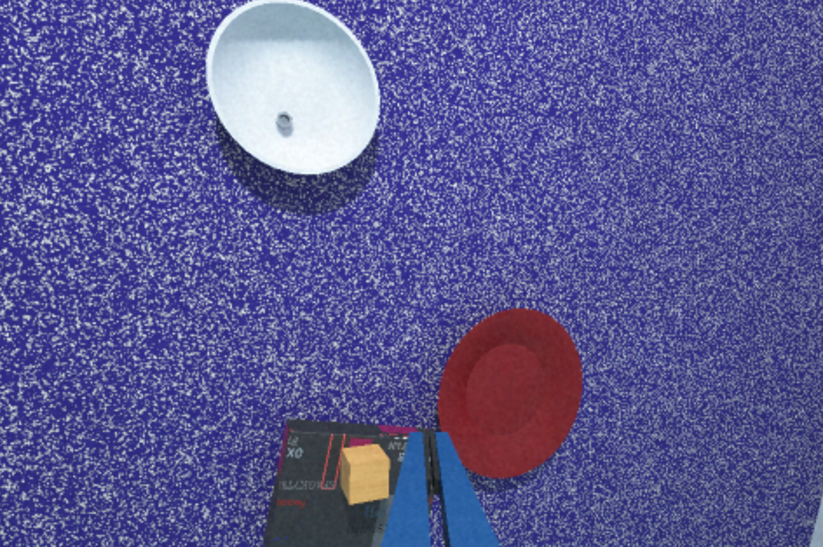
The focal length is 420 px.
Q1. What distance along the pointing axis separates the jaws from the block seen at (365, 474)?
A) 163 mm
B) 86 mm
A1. B

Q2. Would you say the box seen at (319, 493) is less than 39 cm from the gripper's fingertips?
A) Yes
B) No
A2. A

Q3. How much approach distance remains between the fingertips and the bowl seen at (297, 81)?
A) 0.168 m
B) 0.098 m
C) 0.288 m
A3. A

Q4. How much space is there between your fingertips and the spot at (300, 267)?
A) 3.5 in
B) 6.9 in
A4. B

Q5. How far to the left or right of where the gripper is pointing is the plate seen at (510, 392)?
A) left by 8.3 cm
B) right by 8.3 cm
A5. B

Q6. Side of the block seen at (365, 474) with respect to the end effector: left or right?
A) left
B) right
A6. A

